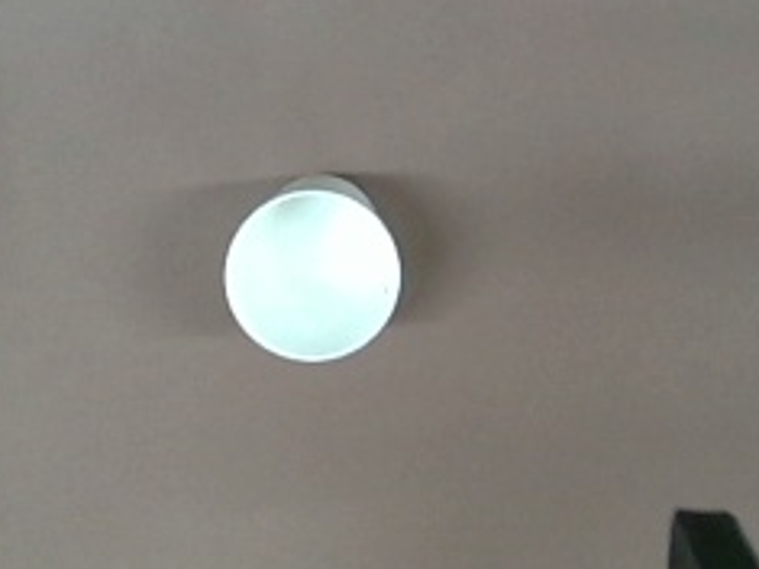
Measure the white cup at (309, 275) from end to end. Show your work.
Physical span ≈ 7.7 cm
Opposite edges: (239, 323), (384, 226)
Apparent span = √((384 - 239)² + (323 - 226)²) = 174 px
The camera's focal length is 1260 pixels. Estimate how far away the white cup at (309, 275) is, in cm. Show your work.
Depth = focal length · physical span / apparent span = 1260 · 7.7 / 174 = 55.8 cm
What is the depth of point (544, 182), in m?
0.628
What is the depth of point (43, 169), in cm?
62.6
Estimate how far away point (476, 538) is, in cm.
65.6
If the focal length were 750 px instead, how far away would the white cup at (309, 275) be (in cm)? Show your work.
Depth = focal length · physical span / apparent span = 750 · 7.7 / 174 = 33.2 cm
